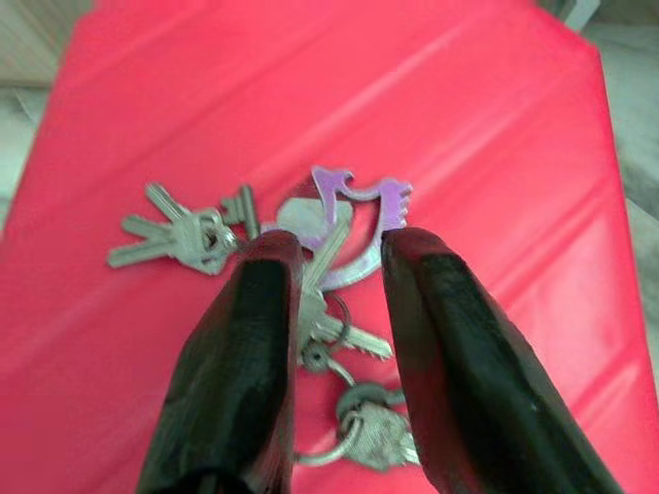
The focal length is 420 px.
1. So which is further, pixel (207, 288) or pixel (430, 16)? Reply in plain English.
Pixel (430, 16) is the farther one.
2. How far away from the viewer does the purple tag located at (359, 195) sit, in inches? Reply in plain English.
Close to 6.2 in.
3. Please determine how far apart pixel (207, 288) and pixel (590, 245) are. Give it in inches. Reply in plain English.
Around 5.5 in.
4. Give me the range from the camera to pixel (590, 245). Give it in inches. Reply in plain English.
Its depth is about 5.9 in.
